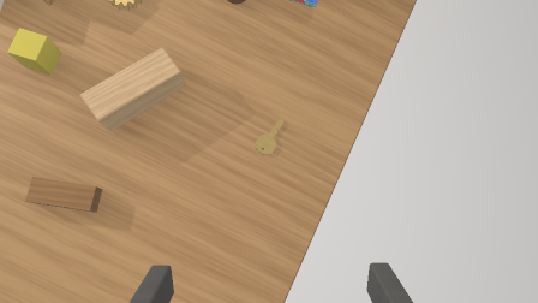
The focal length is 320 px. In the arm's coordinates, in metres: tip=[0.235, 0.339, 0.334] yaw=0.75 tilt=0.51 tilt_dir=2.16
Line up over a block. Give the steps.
Block: at (64, 195)
Going straight down, the gripper lands at: (249, 254)
Offset right in the image ≈ -0.200 m
Offset up in the image ≈ 0.065 m
Image right, in the arm's axes = (cos(yaw), sin(yaw)) = (cos(0.75), sin(0.75)) = (0.732, 0.682)
Image up, in the arm's axes = (-sin(yaw), cos(yaw)) = (-0.682, 0.732)
Move = offset right × image right + offset up × image up = -0.200 × (0.732, 0.682) + 0.065 × (-0.682, 0.732) = (-0.191, -0.089) m
Target = tip + move = (0.235, 0.339) + (-0.191, -0.089) = (0.044, 0.250) m
Distance to move = √((-0.191)² + (-0.089)²) = 0.211 m
Lined up to begin with (within 0.02 m)? 0.211 ≥ 0.02, so no
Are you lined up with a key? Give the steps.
Key: at (268, 140)
Going straight down, the gripper lands at: (249, 254)
Offset right in the image ≈ 0.022 m
Offset up in the image ≈ 0.138 m
Image right, in the arm's axes = (cos(yaw), sin(yaw)) = (cos(0.75), sin(0.75)) = (0.732, 0.682)
Image up, in the arm's axes = (-sin(yaw), cos(yaw)) = (-0.682, 0.732)
Move = offset right × image right + offset up × image up = 0.022 × (0.732, 0.682) + 0.138 × (-0.682, 0.732) = (-0.078, 0.116) m
Target = tip + move = (0.235, 0.339) + (-0.078, 0.116) = (0.157, 0.455) m
Distance to move = √((-0.078)² + 0.116²) = 0.140 m
Lined up (within 0.02 m)? 0.140 ≥ 0.02, so no
